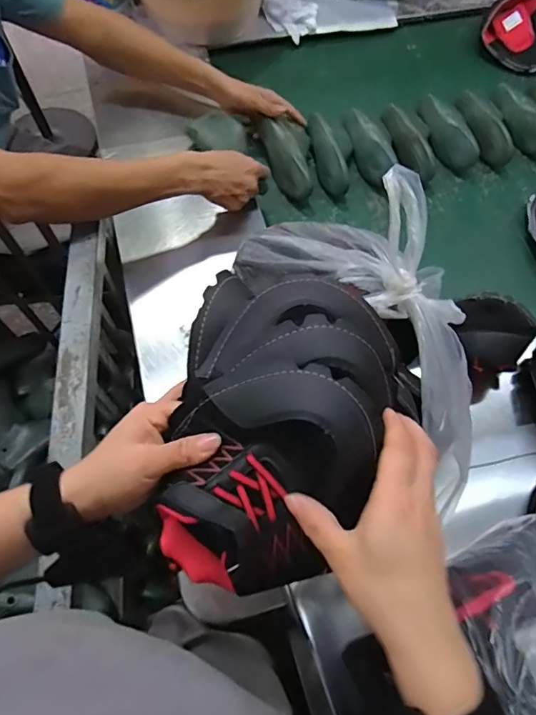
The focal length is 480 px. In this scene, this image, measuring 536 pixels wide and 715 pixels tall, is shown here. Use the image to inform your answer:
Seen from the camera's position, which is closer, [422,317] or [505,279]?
[422,317]

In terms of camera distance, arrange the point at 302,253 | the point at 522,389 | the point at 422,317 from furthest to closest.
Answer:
1. the point at 522,389
2. the point at 302,253
3. the point at 422,317

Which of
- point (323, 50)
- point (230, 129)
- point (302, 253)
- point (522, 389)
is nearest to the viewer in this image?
point (302, 253)

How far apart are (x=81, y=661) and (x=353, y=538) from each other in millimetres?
157

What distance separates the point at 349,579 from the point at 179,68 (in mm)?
910

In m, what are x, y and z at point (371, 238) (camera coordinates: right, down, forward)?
(0.117, -0.133, 0.533)

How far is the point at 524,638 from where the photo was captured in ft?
1.31

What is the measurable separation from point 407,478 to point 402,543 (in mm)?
41

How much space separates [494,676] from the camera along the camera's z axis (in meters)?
0.38

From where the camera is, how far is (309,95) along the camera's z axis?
3.499 ft

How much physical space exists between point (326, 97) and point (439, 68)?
0.879 feet

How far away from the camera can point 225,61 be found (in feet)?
3.40

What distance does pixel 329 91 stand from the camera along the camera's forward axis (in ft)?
3.51

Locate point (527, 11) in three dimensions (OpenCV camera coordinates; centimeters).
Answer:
(57.7, -76.8, 102.7)

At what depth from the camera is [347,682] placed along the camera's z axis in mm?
524

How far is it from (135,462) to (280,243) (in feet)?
1.04

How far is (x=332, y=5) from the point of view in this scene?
107.1 cm

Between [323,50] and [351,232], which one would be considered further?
[323,50]

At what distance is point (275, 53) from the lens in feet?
3.40

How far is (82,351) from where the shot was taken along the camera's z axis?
0.62 meters

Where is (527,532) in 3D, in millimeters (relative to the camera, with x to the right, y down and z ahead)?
(273, 183, 502)

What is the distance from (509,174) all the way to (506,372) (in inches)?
17.52

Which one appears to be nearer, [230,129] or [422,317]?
[422,317]
